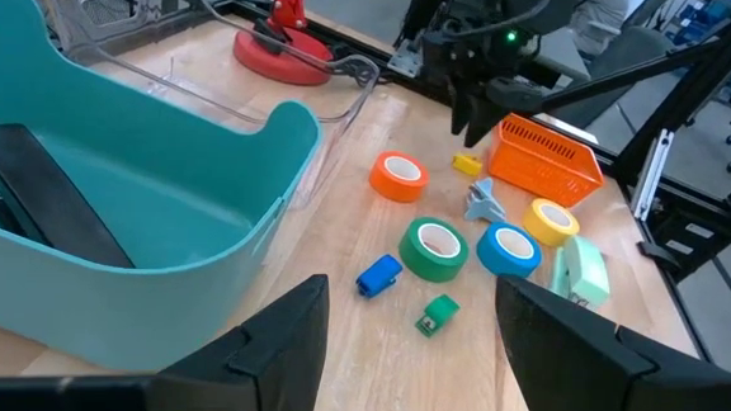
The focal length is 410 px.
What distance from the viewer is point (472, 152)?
590 mm

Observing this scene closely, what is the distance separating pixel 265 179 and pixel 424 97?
43.9 centimetres

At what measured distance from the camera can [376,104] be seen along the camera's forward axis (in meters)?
0.607

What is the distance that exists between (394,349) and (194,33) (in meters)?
0.532

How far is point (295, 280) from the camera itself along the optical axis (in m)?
0.323

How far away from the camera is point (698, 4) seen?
411.7 centimetres

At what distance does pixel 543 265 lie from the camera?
43.7cm

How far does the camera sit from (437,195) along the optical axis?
475mm

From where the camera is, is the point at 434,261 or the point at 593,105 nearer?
the point at 434,261

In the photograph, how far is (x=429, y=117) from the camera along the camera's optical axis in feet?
2.082

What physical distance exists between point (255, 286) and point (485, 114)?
0.323 meters

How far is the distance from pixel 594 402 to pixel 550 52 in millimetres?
1040

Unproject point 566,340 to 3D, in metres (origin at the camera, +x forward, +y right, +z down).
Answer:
(0.072, 0.036, 0.024)

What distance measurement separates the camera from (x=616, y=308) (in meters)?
0.421

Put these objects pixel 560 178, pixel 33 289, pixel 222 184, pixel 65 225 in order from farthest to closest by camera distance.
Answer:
1. pixel 560 178
2. pixel 222 184
3. pixel 65 225
4. pixel 33 289

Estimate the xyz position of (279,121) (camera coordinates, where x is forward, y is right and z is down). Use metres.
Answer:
(0.300, -0.062, -0.061)

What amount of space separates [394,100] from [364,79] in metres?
0.056

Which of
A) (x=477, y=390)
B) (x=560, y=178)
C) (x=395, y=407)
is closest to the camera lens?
(x=395, y=407)

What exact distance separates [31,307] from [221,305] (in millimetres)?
84

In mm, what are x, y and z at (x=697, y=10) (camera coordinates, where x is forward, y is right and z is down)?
(4111, 3358, -1971)

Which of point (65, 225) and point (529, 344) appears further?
point (65, 225)

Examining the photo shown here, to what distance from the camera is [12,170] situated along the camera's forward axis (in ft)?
0.828
